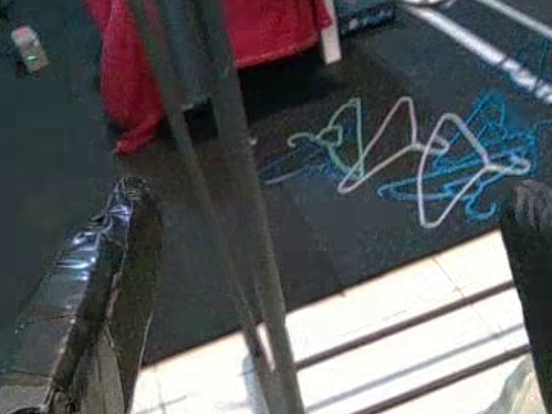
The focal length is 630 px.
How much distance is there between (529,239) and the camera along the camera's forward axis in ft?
0.313

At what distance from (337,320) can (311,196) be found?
320 millimetres

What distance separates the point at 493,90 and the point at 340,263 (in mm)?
644

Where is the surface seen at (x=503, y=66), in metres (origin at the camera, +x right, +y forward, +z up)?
(0.576, 1.563, 0.356)

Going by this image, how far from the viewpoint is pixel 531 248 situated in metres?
0.094

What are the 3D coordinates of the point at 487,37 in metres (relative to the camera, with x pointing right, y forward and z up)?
(0.578, 1.685, 0.464)

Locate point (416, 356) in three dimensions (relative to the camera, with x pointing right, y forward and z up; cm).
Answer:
(21.7, 98.9, -22.9)

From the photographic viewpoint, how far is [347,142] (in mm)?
1429

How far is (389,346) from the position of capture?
1.010 m

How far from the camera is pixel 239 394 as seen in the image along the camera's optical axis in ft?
3.287

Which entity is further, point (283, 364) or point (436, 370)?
point (436, 370)

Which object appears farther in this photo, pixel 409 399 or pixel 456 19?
pixel 456 19

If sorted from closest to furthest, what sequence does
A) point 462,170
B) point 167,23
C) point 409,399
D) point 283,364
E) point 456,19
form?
1. point 167,23
2. point 283,364
3. point 409,399
4. point 462,170
5. point 456,19

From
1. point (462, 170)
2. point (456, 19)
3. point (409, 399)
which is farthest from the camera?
point (456, 19)

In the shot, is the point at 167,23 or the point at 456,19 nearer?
the point at 167,23

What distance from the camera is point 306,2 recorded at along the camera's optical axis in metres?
1.390

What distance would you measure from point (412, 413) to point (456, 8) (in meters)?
1.336

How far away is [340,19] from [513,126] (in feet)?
2.128

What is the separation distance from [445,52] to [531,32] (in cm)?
24.2

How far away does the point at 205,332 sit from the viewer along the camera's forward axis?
1.096m

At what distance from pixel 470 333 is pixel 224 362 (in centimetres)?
39.5

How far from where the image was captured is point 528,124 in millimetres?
1369

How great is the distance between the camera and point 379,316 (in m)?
1.062
